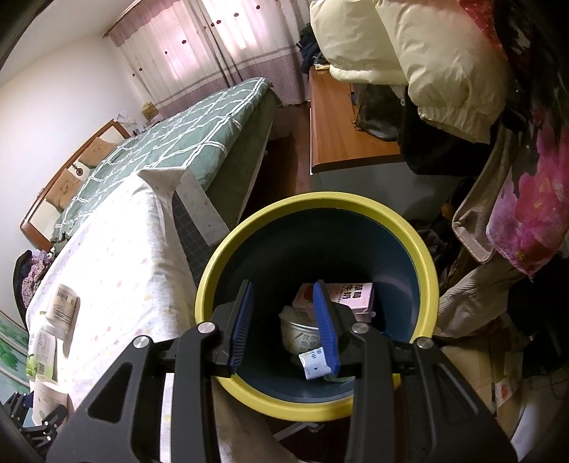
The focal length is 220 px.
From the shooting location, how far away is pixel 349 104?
708 millimetres

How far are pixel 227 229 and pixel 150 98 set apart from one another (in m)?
3.332

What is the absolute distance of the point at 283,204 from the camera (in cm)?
26.0

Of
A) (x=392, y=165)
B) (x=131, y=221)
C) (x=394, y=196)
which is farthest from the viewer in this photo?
(x=394, y=196)

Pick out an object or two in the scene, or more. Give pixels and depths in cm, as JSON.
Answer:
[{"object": "yellow-rimmed bin", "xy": [313, 410], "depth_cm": 12.1}]

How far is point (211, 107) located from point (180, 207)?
138.0cm

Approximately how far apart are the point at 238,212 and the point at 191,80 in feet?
8.407

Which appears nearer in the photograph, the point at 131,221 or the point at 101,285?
the point at 101,285

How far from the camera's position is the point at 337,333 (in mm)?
75

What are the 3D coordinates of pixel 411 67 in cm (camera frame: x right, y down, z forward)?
(10.7, -13.6, 11.8)

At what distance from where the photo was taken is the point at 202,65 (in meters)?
2.102

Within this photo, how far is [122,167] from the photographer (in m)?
1.413

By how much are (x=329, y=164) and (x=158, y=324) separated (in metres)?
0.484

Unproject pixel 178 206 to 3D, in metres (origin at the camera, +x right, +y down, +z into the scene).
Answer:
(-0.236, -0.061, 0.457)

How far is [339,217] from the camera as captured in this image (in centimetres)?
25.3

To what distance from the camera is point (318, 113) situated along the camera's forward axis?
72.4cm

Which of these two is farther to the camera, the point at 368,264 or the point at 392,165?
the point at 392,165

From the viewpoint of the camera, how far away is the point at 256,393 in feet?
0.475
